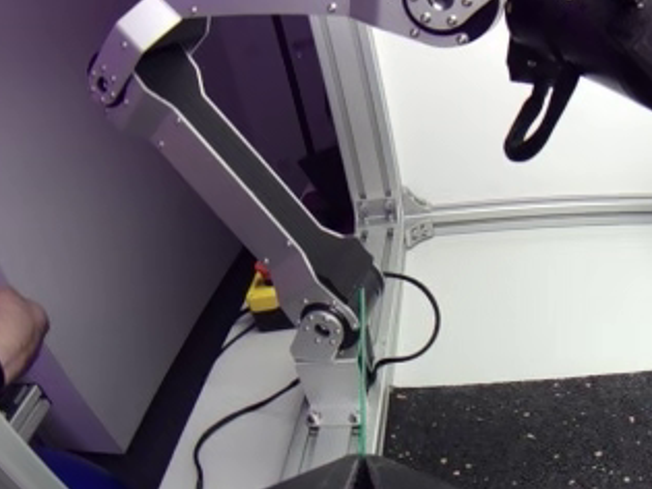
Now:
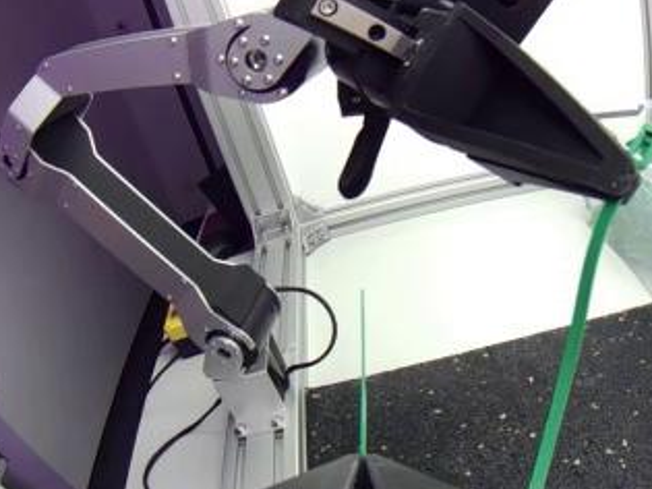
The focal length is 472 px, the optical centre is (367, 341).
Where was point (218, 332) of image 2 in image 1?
[319, 306]
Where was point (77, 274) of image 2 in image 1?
[159, 232]
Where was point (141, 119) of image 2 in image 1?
[247, 91]
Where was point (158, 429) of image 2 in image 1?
[219, 401]
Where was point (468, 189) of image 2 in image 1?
[584, 210]
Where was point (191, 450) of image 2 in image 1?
[253, 430]
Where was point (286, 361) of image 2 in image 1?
[376, 354]
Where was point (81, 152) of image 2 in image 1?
[187, 91]
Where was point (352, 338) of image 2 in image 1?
[446, 342]
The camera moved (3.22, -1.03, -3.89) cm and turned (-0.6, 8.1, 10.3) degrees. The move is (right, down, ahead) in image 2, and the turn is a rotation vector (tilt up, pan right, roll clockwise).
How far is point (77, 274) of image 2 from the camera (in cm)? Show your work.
Match in image 1: (159, 232)
Lens distortion: too large to triangulate
Depth by eye ≈ 157.5 cm
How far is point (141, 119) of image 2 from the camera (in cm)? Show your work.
Match in image 1: (247, 91)
Lens distortion: too large to triangulate
Depth by eye ≈ 234.0 cm
